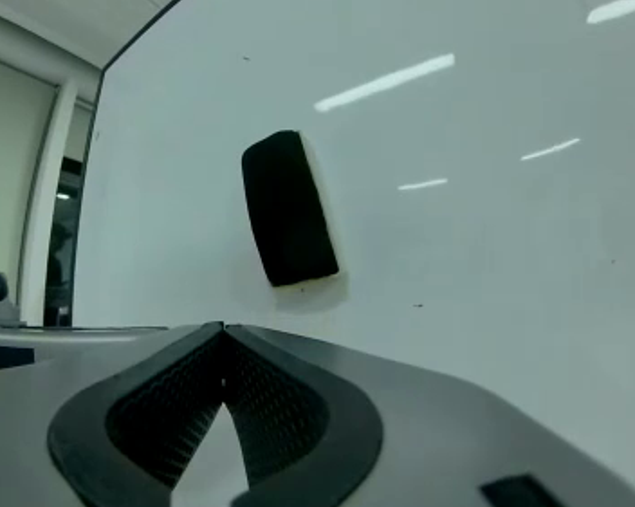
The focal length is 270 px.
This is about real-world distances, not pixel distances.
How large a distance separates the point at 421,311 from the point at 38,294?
1.911m

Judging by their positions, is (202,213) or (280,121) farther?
(202,213)

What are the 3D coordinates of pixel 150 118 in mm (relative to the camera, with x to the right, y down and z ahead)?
(-234, -192, 308)

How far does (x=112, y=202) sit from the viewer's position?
1.092ft

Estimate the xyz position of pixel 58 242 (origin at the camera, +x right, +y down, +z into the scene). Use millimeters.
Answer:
(-1584, 23, 1221)

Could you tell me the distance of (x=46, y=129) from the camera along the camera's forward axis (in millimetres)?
1007

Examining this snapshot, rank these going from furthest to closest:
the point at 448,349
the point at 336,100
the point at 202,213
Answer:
the point at 202,213 → the point at 336,100 → the point at 448,349

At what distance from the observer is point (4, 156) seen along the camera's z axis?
82.3 cm

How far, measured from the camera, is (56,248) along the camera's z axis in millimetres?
1213

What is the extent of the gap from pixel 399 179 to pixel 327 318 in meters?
0.107

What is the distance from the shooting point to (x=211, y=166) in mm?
254

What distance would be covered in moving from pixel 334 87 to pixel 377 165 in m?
0.080

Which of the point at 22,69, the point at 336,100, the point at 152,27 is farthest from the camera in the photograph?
the point at 22,69

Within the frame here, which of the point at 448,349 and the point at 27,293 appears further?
the point at 27,293

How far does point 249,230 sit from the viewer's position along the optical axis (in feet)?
0.758

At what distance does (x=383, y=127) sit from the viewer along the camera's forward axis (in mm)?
194

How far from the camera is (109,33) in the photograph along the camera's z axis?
96.9cm

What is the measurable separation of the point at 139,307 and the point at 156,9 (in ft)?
5.681

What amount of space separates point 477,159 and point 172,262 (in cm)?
28.6

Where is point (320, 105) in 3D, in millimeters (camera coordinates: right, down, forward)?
(8, -122, 212)

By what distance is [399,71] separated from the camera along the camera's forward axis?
18.9 centimetres

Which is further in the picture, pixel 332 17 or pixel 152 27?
pixel 152 27

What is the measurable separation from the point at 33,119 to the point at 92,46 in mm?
642
